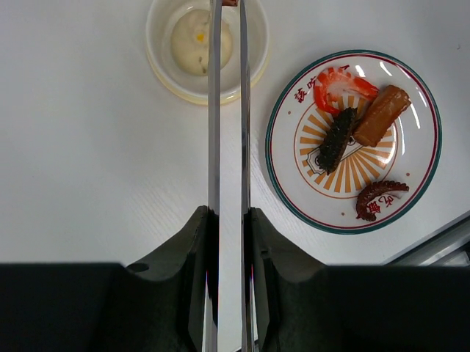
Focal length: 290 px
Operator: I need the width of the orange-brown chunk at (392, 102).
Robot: roughly 3.1 centimeters
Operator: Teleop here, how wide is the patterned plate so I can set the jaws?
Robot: roughly 19.9 centimeters
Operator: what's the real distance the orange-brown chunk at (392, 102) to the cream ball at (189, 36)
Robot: roughly 22.0 centimeters
